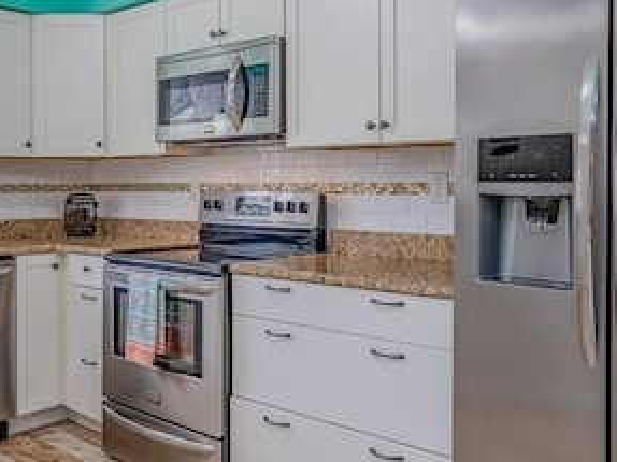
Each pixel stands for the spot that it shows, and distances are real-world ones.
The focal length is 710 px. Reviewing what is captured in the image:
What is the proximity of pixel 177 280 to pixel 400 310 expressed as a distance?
1.01 metres

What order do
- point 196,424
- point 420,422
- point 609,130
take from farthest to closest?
point 196,424 → point 420,422 → point 609,130

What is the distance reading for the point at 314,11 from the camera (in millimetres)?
2810

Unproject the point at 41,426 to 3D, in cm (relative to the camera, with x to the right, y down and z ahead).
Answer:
(-136, 99, 355)

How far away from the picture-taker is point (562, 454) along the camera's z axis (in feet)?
6.08

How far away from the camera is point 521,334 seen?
1901 mm

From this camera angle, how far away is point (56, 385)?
353 centimetres

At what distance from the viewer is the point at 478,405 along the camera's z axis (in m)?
2.00

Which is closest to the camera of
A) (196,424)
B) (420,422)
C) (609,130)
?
(609,130)

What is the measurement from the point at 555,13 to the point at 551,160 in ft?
1.22

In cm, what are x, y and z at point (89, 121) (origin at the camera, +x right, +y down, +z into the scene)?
(-120, -60, 376)

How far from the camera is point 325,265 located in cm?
270

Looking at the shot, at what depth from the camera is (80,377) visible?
3445 mm

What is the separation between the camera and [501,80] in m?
1.92

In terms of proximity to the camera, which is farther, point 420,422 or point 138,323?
point 138,323

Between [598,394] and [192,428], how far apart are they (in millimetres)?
1615

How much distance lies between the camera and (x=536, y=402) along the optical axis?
188cm

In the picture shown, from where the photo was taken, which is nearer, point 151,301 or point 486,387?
point 486,387

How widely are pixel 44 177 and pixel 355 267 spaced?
7.68ft

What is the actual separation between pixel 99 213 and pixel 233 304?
1885mm

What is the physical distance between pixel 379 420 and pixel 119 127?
85.7 inches

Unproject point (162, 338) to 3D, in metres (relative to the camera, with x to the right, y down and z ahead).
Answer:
(-0.61, 0.44, 2.90)

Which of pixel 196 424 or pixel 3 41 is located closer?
pixel 196 424
